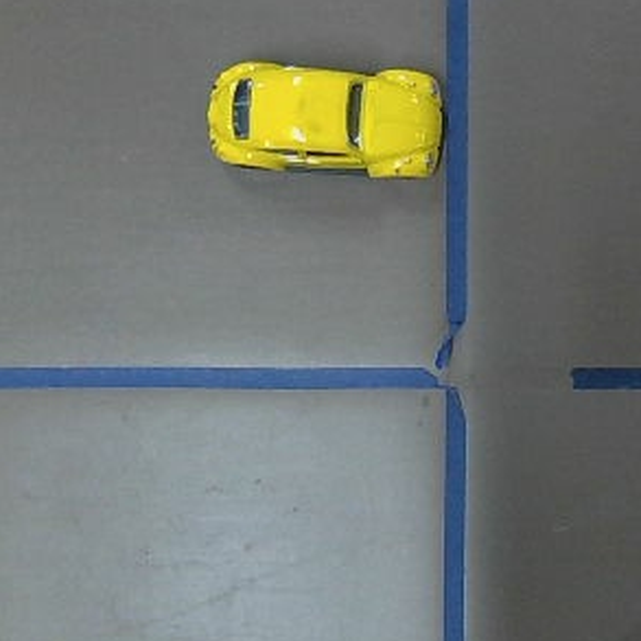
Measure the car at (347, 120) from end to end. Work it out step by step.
Physical size ≈ 10.5 cm
Edges: (208, 113), (440, 125)
Size in pixels = √((440 − 208)² + (125 − 113)²) = 232 px
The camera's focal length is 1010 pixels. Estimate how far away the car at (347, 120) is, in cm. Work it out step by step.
Depth = focal length × physical size ÷ size in pixels = 1010 × 10.5 ÷ 232 = 45.7 cm
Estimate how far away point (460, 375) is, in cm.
49.3
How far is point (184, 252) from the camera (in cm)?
48.7
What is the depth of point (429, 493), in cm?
49.9
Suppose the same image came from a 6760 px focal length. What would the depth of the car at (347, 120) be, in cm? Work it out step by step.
Depth = focal length × physical size ÷ size in pixels = 6760 × 10.5 ÷ 232 = 305.9 cm
